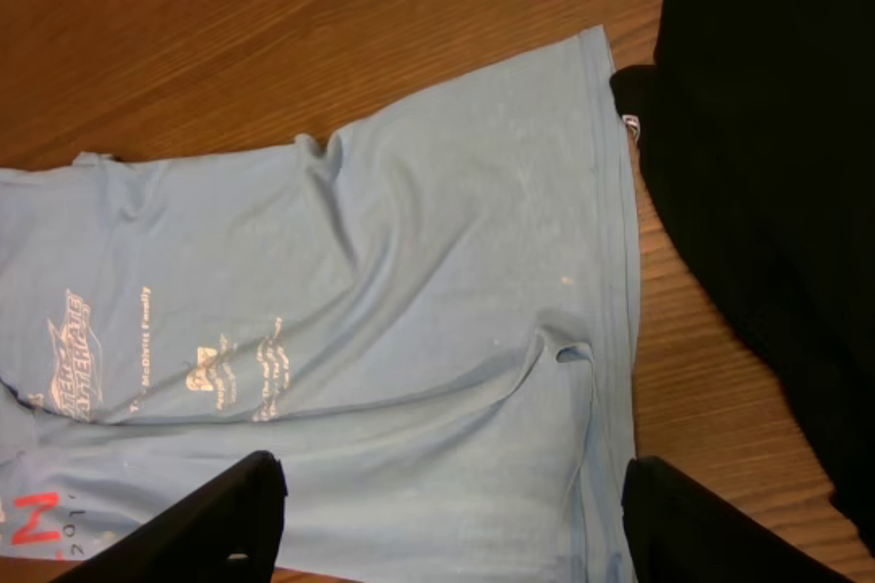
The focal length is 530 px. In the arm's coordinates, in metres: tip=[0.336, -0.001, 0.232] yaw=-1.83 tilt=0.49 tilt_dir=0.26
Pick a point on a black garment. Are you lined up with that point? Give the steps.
Black garment: at (801, 102)
Spot straight below the gripper: (551, 342)
Offset right in the picture ~ 0.132 m
Offset up in the picture ~ 0.137 m
Picture right, in the arm's axes = (cos(yaw), sin(yaw)) = (cos(-1.83), sin(-1.83)) = (-0.256, -0.967)
Picture up, in the arm's axes = (-sin(yaw), cos(yaw)) = (0.967, -0.256)
Move = offset right * picture right + offset up * picture up = 0.132 * (-0.256, -0.967) + 0.137 * (0.967, -0.256) = (0.099, -0.163) m
Goal = tip + move = (0.336, -0.001) + (0.099, -0.163) = (0.435, -0.164) m
Distance to move = sqrt(0.099**2 + (-0.163)**2) = 0.191 m
Lined up (within 0.02 m)? 0.191 >= 0.02, so no
